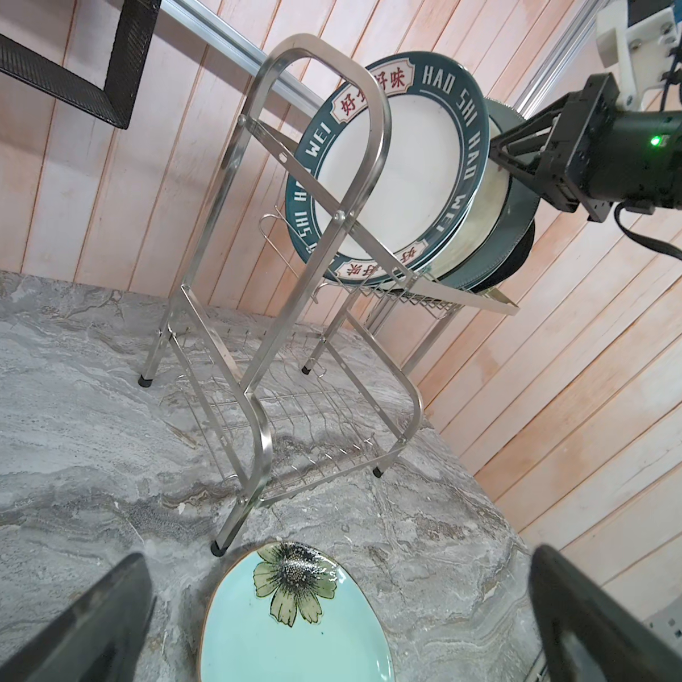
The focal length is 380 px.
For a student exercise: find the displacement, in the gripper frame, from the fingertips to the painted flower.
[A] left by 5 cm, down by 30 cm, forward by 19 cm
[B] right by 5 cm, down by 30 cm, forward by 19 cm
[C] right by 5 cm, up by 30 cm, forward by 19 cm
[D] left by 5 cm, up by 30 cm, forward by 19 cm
A

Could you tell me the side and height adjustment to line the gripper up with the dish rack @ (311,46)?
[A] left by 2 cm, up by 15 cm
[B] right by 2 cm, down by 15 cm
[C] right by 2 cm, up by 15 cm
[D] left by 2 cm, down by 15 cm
A

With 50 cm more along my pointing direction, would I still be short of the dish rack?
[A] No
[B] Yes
A

